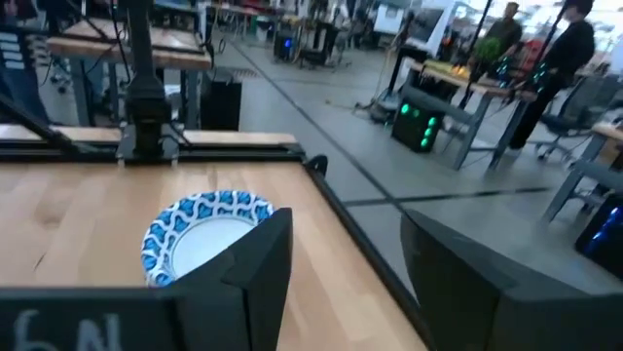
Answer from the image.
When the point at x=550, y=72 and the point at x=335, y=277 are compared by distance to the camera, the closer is the point at x=335, y=277.
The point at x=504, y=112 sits 4.31 m from the camera.
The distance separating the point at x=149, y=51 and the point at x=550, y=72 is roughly 4.08 m.
